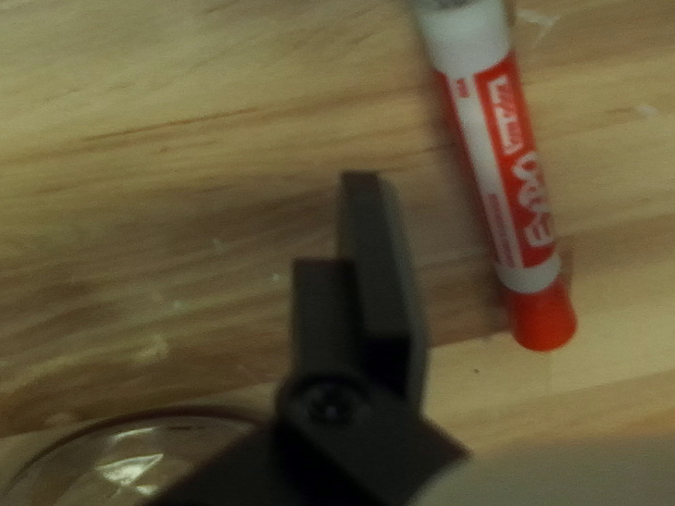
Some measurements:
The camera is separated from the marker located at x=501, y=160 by 22.7 centimeters.
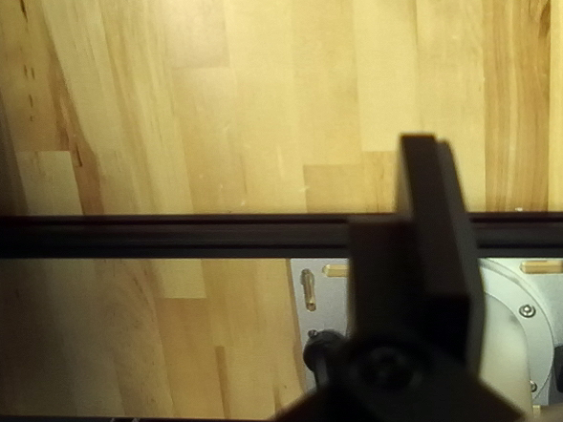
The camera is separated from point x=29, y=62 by 59.5 centimeters.
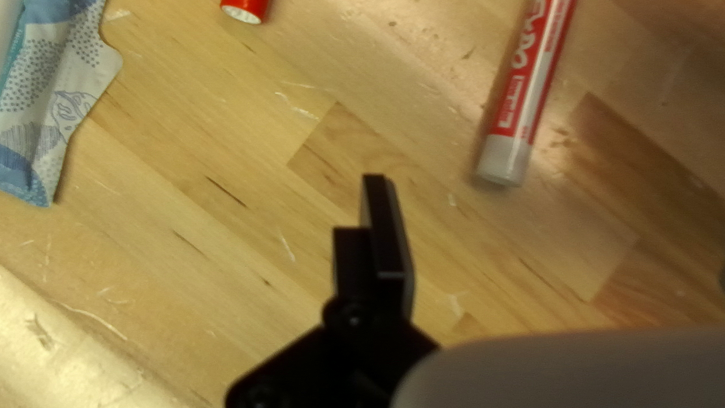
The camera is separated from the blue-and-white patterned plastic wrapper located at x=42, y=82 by 22.3 centimeters.
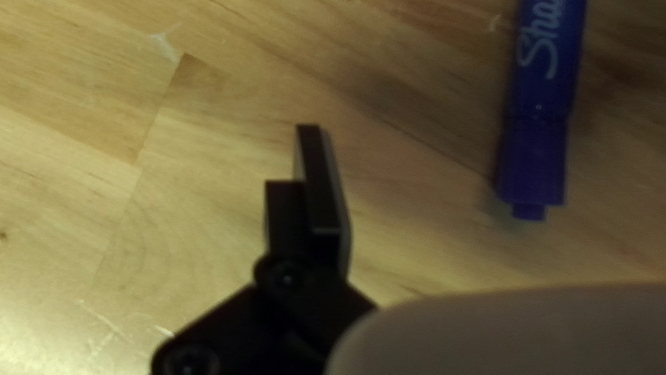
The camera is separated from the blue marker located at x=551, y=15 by 18.2 centimeters.
